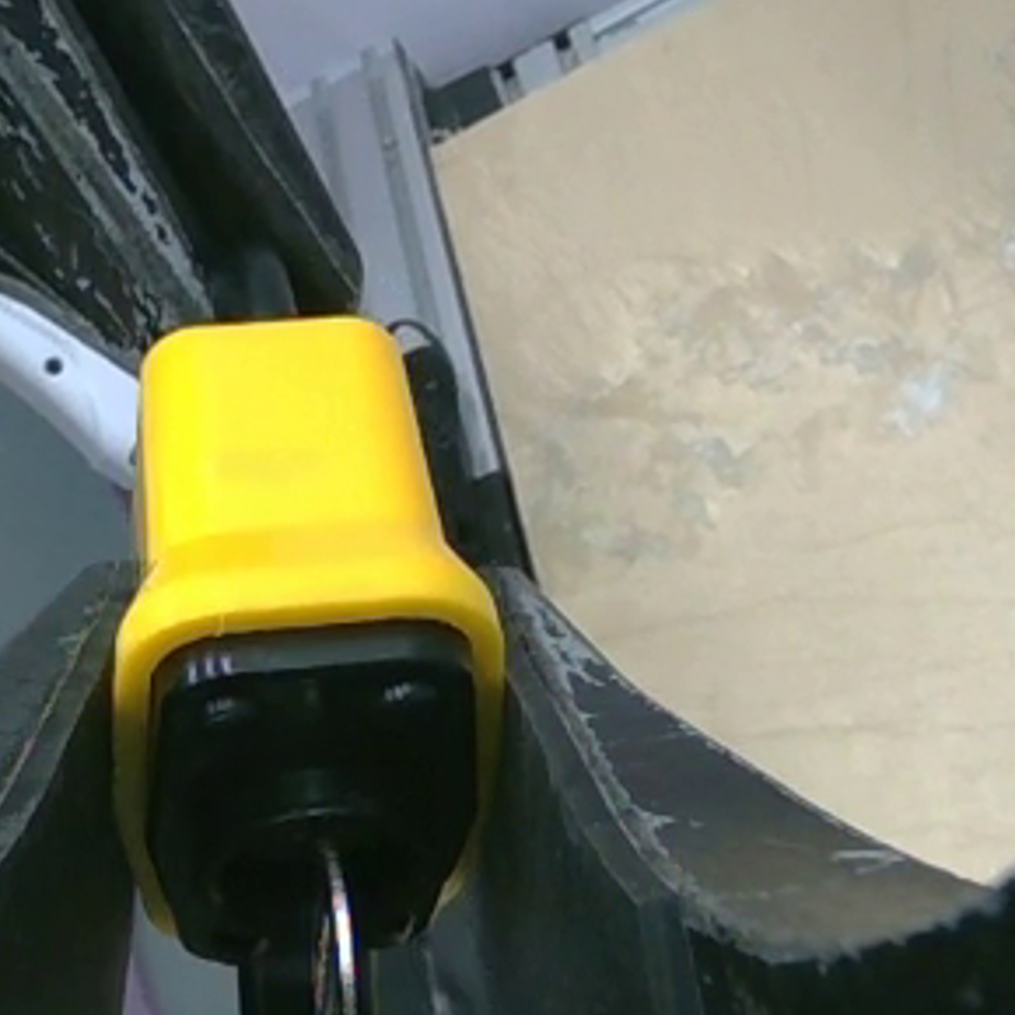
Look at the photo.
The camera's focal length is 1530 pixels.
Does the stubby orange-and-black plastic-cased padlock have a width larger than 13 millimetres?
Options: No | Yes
Yes
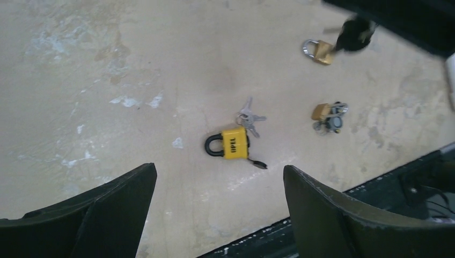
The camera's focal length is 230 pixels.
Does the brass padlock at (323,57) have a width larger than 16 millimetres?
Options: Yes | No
Yes
